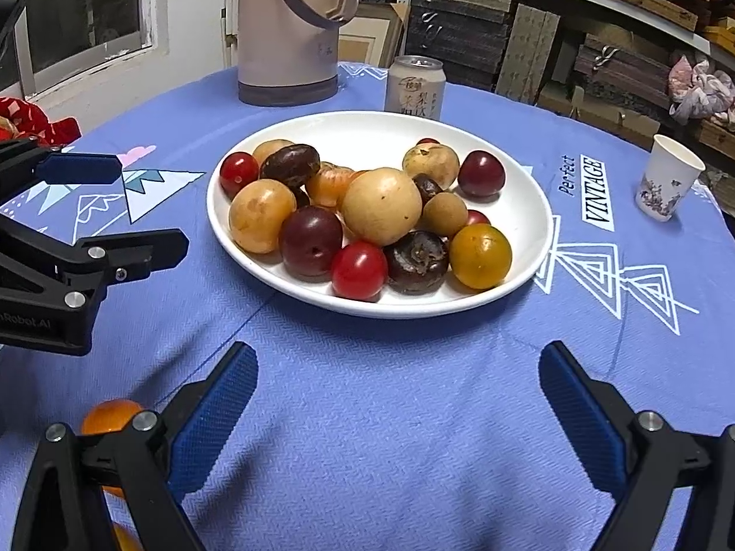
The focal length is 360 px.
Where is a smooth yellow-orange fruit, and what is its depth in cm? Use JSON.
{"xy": [479, 251], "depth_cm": 19.6}
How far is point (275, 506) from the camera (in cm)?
12.1
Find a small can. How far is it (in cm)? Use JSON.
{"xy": [414, 79], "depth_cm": 34.8}
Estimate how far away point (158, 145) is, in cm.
35.1
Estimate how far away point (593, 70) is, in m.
1.018
